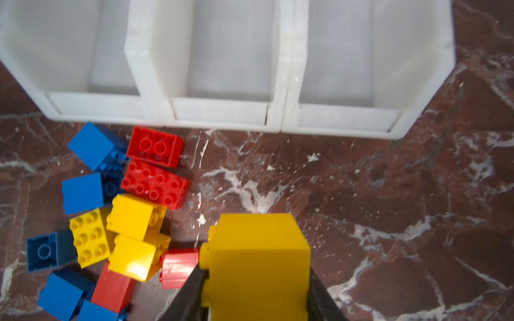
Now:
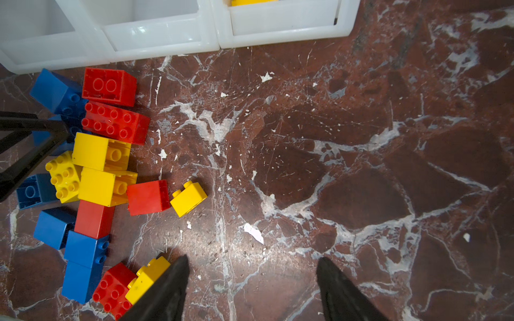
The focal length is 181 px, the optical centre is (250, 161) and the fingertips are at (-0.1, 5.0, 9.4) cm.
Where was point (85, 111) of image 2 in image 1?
[127, 170]
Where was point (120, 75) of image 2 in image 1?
[172, 139]
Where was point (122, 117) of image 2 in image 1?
[169, 182]
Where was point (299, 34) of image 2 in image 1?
[356, 133]
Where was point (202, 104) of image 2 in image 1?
[248, 174]
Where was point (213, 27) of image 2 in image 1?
[280, 117]
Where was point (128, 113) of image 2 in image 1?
[176, 179]
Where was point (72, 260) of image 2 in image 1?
out of view
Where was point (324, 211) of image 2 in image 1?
[362, 296]
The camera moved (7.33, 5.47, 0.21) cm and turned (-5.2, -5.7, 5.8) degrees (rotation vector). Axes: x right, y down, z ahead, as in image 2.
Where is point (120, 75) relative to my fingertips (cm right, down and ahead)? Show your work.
In image 1: (172, 139)
Lens distortion: small
Corrected for the turn = (172, 139) rotated by (5.2, 5.7, -5.8) degrees = (189, 130)
Shift in x = 189 - 120 = 69 px
Pixels from centre = 189 - 250 = -61 px
Depth = (focal length × move right - pixels from centre × move ahead) / shift = (181 × 7.33 - (-61) × 0.21) / 69 = (1326.73 - (-12.81)) / 69 = 1339.54 / 69 = 19.4 cm
Right of the camera ≈ -14.0 cm
Down from the camera ≈ -8.6 cm
Offset = (right, down, depth) - fingertips = (-14.0, -8.6, 19.4) - (-0.1, 5.0, 9.4) = (-13.9, -13.6, 10.0) cm
Between the fingers? no
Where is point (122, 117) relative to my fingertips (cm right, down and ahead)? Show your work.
In image 1: (169, 182)
Lens distortion: small
Corrected for the turn = (169, 182) rotated by (5.2, 5.7, -5.8) degrees = (192, 172)
Shift in x = 192 - 122 = 70 px
Pixels from centre = 192 - 250 = -58 px
Depth = (focal length × move right - pixels from centre × move ahead) / shift = (181 × 7.33 - (-58) × 0.21) / 70 = (1326.73 - (-12.18)) / 70 = 1338.91 / 70 = 19.1 cm
Right of the camera ≈ -13.5 cm
Down from the camera ≈ -4.3 cm
Offset = (right, down, depth) - fingertips = (-13.5, -4.3, 19.1) - (-0.1, 5.0, 9.4) = (-13.4, -9.3, 9.7) cm
Between the fingers? no
